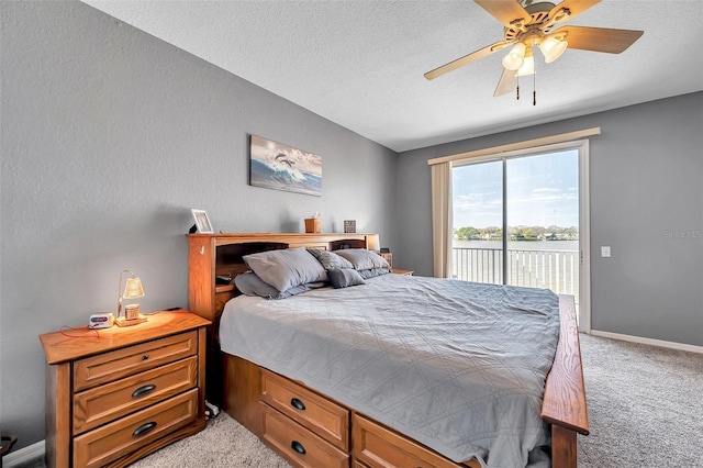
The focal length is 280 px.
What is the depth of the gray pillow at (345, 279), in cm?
239.5
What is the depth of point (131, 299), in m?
1.730
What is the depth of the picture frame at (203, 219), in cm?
216.8
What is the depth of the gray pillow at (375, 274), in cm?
298.0
